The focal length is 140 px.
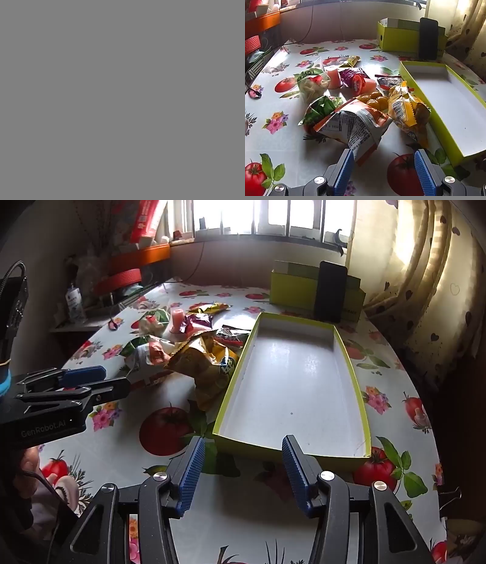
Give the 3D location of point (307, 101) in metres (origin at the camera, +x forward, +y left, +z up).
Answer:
(0.261, 0.112, -0.005)

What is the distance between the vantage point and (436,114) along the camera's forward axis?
0.681 ft

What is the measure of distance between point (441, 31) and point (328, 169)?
0.59 m

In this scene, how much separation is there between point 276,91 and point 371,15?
0.60 metres

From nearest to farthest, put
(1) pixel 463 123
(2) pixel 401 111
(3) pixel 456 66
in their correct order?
(2) pixel 401 111 < (1) pixel 463 123 < (3) pixel 456 66

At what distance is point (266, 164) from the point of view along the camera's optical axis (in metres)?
0.17

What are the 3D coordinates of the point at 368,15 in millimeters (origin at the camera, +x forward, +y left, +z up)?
(669, 0, 443)

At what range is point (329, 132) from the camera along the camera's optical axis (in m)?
0.19

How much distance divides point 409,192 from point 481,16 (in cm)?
96.1

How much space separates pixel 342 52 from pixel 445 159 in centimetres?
46.9

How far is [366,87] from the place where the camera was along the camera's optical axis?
280mm

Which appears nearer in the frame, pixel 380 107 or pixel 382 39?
pixel 380 107

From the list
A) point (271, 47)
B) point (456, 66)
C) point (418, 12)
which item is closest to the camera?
point (456, 66)

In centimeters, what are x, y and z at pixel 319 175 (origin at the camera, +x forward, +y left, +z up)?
(16.3, 6.5, -10.0)

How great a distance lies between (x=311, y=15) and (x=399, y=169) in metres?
0.79

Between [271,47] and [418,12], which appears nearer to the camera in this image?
[271,47]

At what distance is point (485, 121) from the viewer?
229 millimetres

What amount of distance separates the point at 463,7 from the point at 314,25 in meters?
0.84

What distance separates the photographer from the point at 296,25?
0.65 metres

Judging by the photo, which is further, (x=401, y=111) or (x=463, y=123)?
(x=463, y=123)

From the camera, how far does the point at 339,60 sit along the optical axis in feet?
1.44

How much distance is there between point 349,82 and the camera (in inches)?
11.68

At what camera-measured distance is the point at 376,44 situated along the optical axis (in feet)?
1.93
